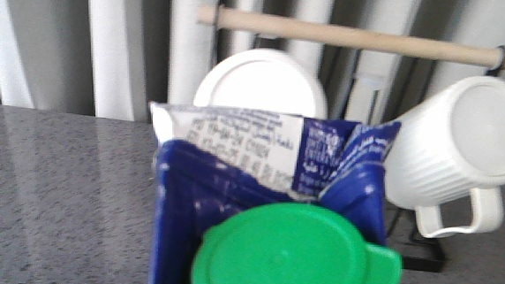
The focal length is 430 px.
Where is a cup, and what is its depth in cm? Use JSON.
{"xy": [468, 141], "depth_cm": 28.3}
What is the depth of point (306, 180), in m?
0.093
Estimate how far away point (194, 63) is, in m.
0.463
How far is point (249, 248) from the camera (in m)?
0.077
